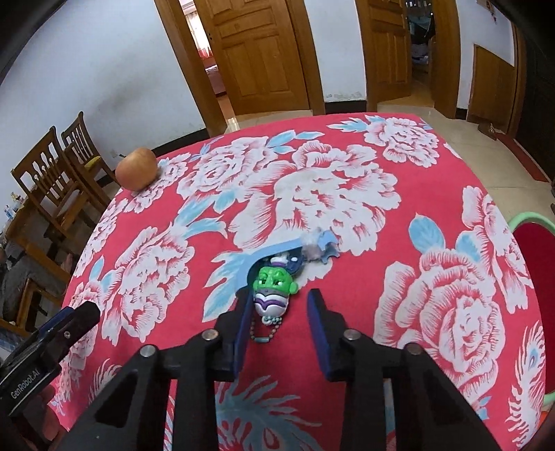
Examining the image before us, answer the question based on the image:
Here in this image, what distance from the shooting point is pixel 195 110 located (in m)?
1.41

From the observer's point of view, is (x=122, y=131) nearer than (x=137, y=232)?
No

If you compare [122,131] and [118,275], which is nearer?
[118,275]

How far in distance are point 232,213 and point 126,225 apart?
0.551ft

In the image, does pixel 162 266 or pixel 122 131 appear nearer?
pixel 162 266

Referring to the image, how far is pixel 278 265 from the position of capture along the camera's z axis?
0.13 metres

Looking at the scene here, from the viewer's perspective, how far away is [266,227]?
17.4cm

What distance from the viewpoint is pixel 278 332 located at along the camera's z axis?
4.77 inches

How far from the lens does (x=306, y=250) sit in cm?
13.6

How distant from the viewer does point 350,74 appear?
45.78 inches

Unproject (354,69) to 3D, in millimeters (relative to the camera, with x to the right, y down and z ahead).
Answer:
(564, -1272, 1125)

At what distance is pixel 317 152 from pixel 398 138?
112 mm

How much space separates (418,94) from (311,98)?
151.6cm

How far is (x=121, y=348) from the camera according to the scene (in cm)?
13.0

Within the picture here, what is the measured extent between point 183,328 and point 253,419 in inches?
3.18

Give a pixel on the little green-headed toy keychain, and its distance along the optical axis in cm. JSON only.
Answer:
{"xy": [274, 295], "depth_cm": 11.9}

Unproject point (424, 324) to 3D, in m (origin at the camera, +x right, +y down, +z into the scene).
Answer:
(0.089, 0.051, 0.101)

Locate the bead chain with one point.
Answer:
[262,340]

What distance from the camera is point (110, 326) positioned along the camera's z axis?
5.71 inches
